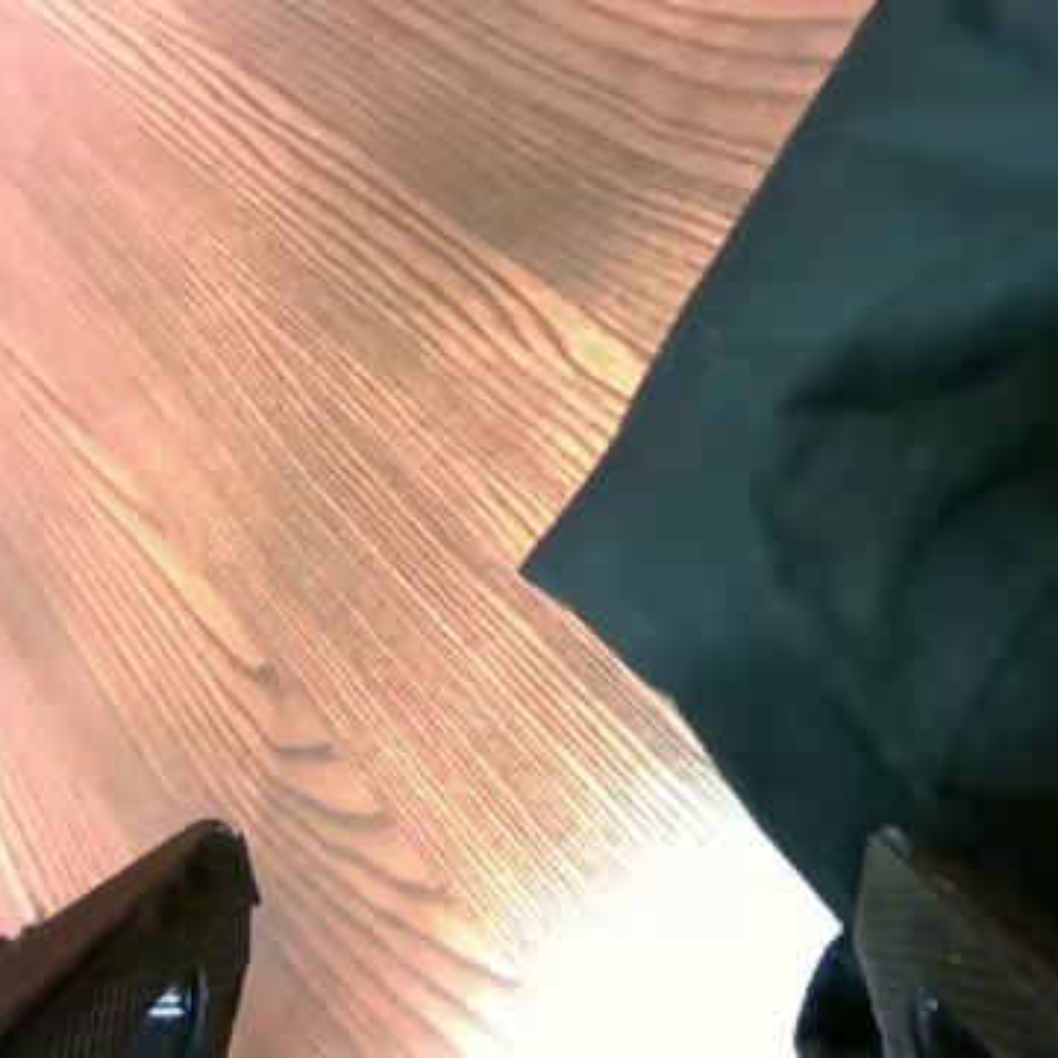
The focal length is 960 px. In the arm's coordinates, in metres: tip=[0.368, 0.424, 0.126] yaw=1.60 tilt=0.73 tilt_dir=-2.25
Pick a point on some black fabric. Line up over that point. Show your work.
Black fabric: pixel (1027, 533)
Where the gripper would land: (871, 716)
Gap right in the image ≈ 0.027 m
Gap up in the image ≈ 0.036 m
Image right, in the arm's axes = (cos(yaw), sin(yaw)) = (cos(1.60), sin(1.60)) = (-0.029, 1.000)
Image up, in the arm's axes = (-sin(yaw), cos(yaw)) = (-1.000, -0.029)
Move = gap right × image right + gap up × image up = 0.027 × (-0.029, 1.000) + 0.036 × (-1.000, -0.029) = (-0.037, 0.026) m
Goal = tip + move = (0.368, 0.424) + (-0.037, 0.026) = (0.331, 0.450) m
Length of the move = √((-0.037)² + 0.026²) = 0.045 m
Lined up to begin with (within 0.02 m)? 0.045 ≥ 0.02, so no
